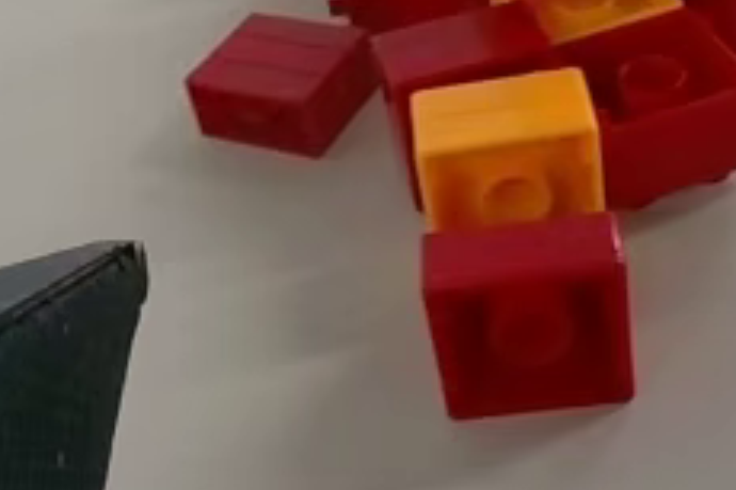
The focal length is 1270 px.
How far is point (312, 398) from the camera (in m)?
0.19
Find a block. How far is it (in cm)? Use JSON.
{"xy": [529, 309], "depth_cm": 18.2}
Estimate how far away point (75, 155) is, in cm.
25.3
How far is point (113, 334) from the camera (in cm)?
9.3
